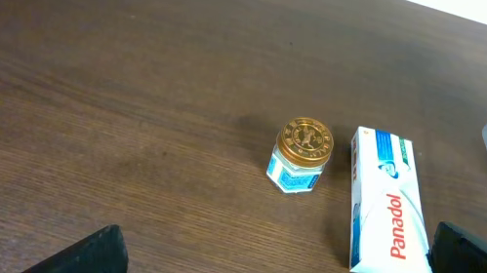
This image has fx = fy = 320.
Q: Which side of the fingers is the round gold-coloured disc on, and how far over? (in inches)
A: Right: 0.7 in.
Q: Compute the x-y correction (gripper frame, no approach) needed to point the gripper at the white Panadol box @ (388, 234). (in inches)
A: Right: 2.9 in / down: 3.5 in.
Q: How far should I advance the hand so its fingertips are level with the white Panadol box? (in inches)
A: Around 3.6 in.
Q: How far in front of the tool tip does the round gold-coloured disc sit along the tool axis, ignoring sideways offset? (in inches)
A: Around 5.1 in.
